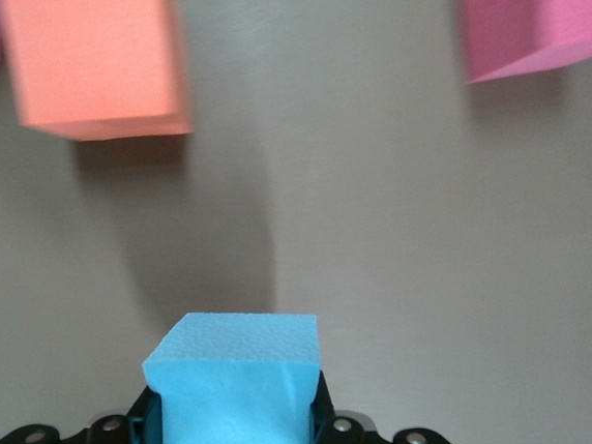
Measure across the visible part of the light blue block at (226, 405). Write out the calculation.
Real size: about 5.0 cm
Edges: (163, 405), (309, 405)
Size in pixels = 309 - 163 = 146 px
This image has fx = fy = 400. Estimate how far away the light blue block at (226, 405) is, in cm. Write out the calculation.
Distance = focal length * real size / size in pixels = 400 * 5.0 / 146 = 13.7 cm
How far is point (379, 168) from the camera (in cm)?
22.8
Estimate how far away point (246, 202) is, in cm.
22.7
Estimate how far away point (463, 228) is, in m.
0.235
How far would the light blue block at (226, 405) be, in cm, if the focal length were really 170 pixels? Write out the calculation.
Distance = focal length * real size / size in pixels = 170 * 5.0 / 146 = 5.8 cm
